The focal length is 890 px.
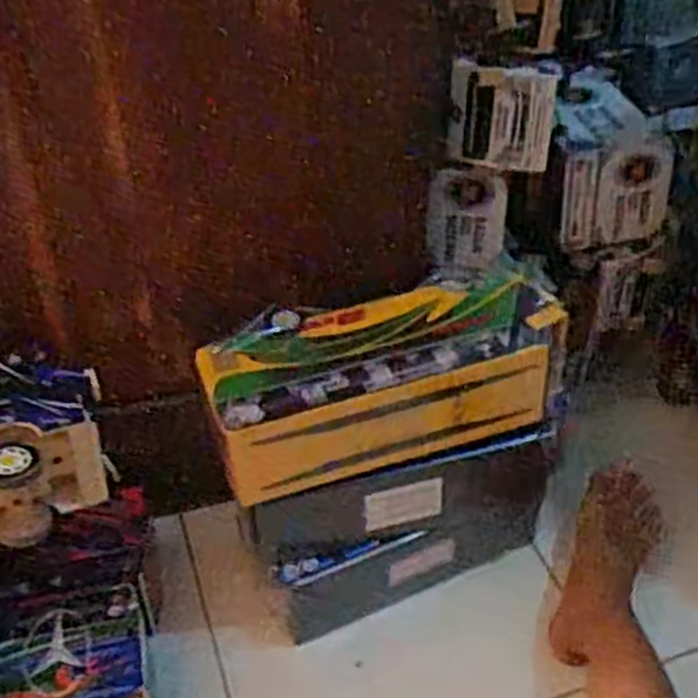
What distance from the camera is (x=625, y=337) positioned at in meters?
1.14

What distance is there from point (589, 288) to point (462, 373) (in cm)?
35.4

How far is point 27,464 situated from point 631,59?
1.19 m

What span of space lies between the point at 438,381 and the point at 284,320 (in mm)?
172

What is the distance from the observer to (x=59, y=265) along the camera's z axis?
860 millimetres

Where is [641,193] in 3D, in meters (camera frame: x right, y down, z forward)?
(0.359, -0.190, 1.089)

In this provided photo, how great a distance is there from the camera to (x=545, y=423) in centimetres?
92.6

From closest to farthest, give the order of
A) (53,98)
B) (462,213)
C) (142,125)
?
1. (53,98)
2. (142,125)
3. (462,213)

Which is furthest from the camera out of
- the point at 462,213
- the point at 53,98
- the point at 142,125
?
the point at 462,213

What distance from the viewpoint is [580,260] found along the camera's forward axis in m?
1.09

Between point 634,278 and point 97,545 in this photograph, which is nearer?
point 97,545

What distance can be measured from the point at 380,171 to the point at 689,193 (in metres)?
0.39

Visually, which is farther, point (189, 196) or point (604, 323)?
point (604, 323)

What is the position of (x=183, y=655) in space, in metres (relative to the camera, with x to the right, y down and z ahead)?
(-0.168, 0.312, 0.901)

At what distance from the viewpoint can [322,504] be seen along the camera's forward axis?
886 mm

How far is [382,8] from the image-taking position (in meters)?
0.94

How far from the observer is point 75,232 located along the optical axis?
33.92 inches

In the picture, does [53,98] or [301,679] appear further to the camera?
[301,679]

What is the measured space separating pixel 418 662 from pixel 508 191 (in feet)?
1.78

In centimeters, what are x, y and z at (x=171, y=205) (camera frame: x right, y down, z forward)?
(-18.3, -14.8, 93.7)

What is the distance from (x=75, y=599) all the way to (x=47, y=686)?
0.09 metres

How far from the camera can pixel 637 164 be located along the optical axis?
1074mm

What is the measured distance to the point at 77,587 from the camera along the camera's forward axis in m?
0.90
